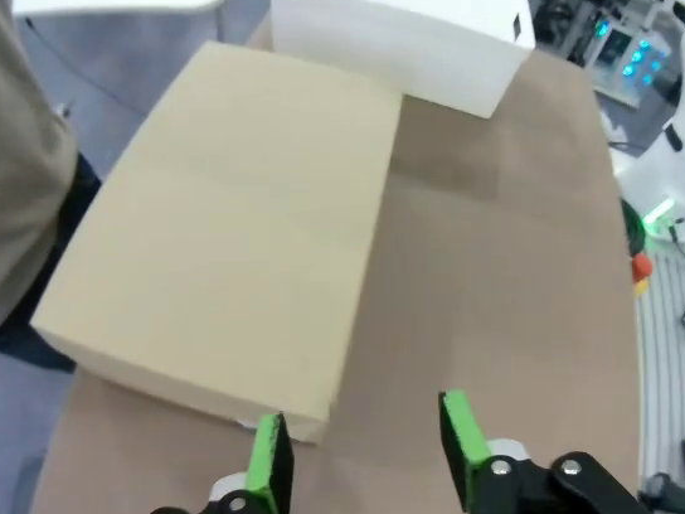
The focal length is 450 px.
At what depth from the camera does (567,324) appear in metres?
0.47

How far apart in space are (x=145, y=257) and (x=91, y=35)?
249.1 cm

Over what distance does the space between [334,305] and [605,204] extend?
0.48m

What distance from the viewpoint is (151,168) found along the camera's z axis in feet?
1.15

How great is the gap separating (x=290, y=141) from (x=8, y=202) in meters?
0.34

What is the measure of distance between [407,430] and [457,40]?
46.5cm

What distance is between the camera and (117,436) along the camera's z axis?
1.143 feet

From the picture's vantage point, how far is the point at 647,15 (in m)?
2.00

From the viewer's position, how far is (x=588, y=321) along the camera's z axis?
47.6 cm

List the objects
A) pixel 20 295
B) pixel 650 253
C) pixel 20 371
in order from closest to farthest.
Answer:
pixel 20 295
pixel 650 253
pixel 20 371

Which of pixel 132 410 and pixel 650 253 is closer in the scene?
pixel 132 410

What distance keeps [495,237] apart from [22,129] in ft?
1.83

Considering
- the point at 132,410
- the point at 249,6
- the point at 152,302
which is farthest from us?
the point at 249,6

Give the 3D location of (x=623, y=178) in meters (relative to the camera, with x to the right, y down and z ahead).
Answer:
(0.528, -0.159, 0.739)

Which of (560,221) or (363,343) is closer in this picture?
(363,343)

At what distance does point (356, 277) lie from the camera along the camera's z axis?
32.8 cm

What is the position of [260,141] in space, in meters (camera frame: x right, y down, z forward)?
(-0.071, -0.101, 0.382)

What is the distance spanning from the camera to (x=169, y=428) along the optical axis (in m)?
0.36

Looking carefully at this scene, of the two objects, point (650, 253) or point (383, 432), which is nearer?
point (383, 432)

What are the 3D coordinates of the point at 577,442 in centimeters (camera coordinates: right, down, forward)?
(24.5, 18.7, 40.1)

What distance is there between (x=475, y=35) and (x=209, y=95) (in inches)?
13.19

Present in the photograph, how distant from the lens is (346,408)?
0.39m

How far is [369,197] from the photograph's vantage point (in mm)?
367
